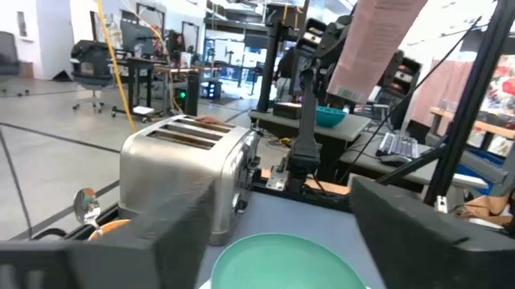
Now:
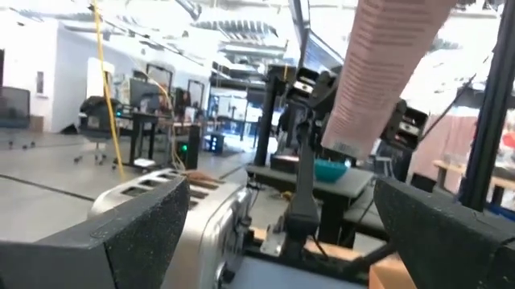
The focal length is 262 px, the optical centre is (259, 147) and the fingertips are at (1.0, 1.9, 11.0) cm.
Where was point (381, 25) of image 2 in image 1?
out of view
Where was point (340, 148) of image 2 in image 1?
[344, 94]
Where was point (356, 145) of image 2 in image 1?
[356, 92]
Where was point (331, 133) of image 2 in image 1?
[336, 81]
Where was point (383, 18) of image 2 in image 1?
out of view
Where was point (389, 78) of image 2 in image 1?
[388, 36]
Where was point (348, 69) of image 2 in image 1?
[354, 30]
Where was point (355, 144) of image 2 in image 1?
[356, 91]
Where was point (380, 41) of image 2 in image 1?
[383, 7]
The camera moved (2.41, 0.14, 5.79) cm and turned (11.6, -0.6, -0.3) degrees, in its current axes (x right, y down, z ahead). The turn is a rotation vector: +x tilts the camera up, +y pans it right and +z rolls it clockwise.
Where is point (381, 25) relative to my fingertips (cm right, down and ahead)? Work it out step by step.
Match in image 1: out of view, so can't triangulate
Depth ≈ 15.7 cm
Right of the camera = (x − centre x) × depth / focal length = (381 − 259) × 15.7 / 262 = 7.3 cm
Down from the camera = (y − centre y) × depth / focal length = (25 − 147) × 15.7 / 262 = -7.3 cm
Offset = (right, down, depth) − fingertips = (7.3, -7.3, 15.7) − (1.0, 1.9, 11.0) = (6.3, -9.2, 4.7) cm
Would closing now pinch that exact spot? no
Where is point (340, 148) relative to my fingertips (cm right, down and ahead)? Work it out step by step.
Match in image 1: (344, 94)
Lens distortion: small
Corrected for the turn = (344, 94) rotated by (-11.6, 0.6, 0.3) degrees = (345, 148)
Parallax in x = 345 − 340 = 5 px, too small to triangulate
Depth ≈ 28.2 cm
Right of the camera = (x − centre x) × depth / focal length = (340 − 259) × 28.2 / 262 = 8.7 cm
Down from the camera = (y − centre y) × depth / focal length = (148 − 147) × 28.2 / 262 = 0.1 cm
Offset = (right, down, depth) − fingertips = (8.7, 0.1, 28.2) − (1.0, 1.9, 11.0) = (7.7, -1.8, 17.2) cm
Would closing now pinch that exact spot? no
